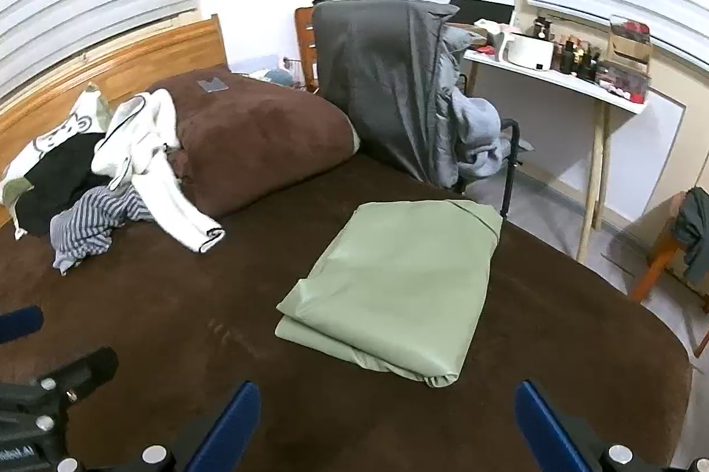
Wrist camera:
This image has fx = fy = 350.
Give the horizontal direction the wooden headboard at (125, 71) has to move in to be centred in the image.
right
In image coordinates, must the pale green garment at (394, 293) move up or down to reach the wooden headboard at (125, 71)?
up
Across the image, toward the pale green garment at (394, 293), which way does the wooden headboard at (125, 71) need to go? Left or right?
right
Is the wooden headboard at (125, 71) farther from or closer to the camera than the pale green garment at (394, 293)? State which.
farther
The pale green garment at (394, 293) narrower than 6 inches? Yes or no?
No
